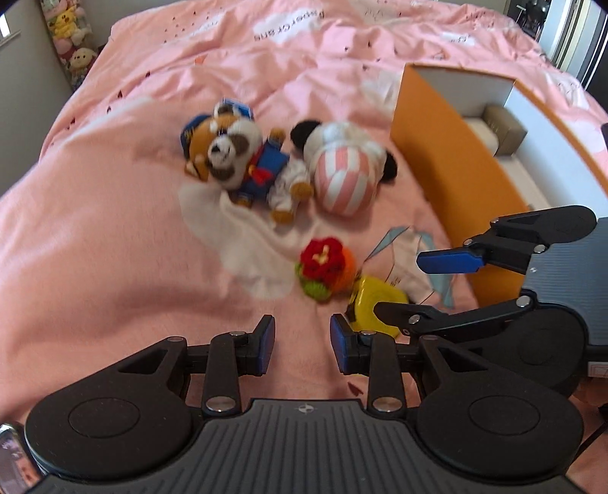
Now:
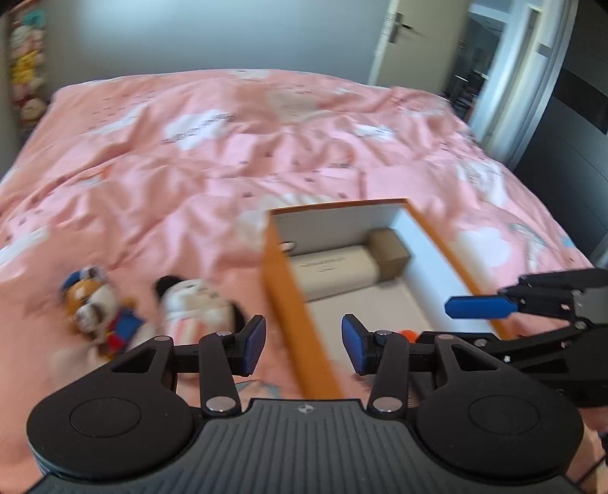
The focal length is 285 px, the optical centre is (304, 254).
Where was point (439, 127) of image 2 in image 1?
[514, 43]
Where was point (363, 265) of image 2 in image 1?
[487, 135]
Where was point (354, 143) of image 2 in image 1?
[443, 44]
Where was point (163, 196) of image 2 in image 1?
[274, 71]
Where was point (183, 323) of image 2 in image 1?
[343, 151]
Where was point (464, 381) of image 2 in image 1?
on the gripper
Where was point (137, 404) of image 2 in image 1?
on the gripper
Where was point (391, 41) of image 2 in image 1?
out of view
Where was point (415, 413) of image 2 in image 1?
on the gripper
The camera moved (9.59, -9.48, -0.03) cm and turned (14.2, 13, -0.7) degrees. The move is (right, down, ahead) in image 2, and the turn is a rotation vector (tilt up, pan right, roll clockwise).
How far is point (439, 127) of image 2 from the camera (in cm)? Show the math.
In image 1: (514, 43)
Lens distortion: too large to triangulate
Depth ≈ 91.2 cm
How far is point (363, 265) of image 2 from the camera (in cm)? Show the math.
In image 1: (487, 135)
Lens distortion: too large to triangulate
Depth ≈ 41.0 cm
